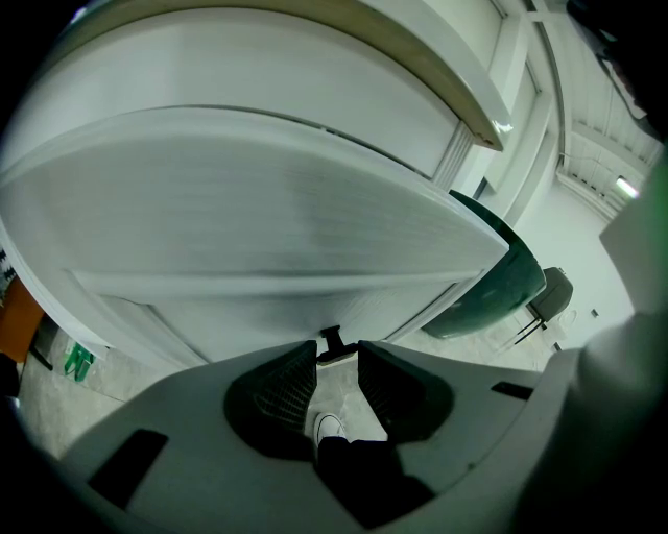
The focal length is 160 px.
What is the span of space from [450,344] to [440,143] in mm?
1091

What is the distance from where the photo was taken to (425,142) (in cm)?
14.0

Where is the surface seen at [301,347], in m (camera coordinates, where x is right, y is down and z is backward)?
(-0.020, 0.047, -0.083)

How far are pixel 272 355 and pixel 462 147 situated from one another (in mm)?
296

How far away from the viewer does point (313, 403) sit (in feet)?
1.62

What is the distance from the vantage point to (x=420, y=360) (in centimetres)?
6.3

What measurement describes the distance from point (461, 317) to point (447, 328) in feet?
0.40

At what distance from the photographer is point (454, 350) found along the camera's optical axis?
0.78 metres

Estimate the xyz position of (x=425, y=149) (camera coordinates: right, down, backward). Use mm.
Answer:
(105, -137, -146)

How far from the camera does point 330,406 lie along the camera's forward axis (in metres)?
0.50

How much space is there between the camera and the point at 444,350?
77.2 cm

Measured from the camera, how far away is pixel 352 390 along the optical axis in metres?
0.55

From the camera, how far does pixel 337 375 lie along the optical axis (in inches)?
22.66

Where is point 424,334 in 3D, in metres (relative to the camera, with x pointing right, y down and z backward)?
(0.514, 0.402, -0.812)

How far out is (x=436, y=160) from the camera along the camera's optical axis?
15.7cm
